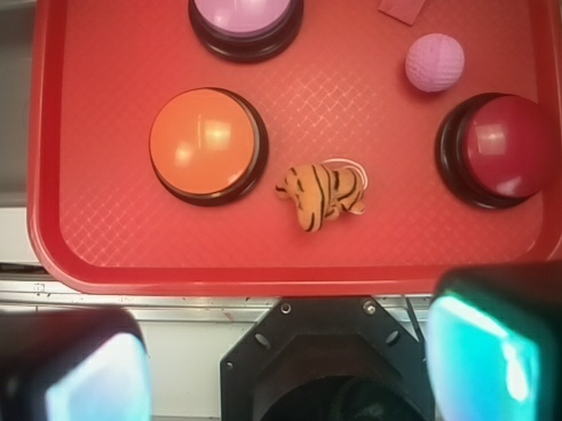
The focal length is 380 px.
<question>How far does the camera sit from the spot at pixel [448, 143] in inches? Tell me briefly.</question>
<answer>In this image, the depth of the spot at pixel [448, 143] is roughly 10.6 inches.</answer>
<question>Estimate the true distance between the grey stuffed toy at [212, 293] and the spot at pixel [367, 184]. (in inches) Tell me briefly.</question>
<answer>I don't see any grey stuffed toy in this image.</answer>
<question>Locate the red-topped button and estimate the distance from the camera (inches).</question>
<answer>[507, 144], 9.8 inches</answer>
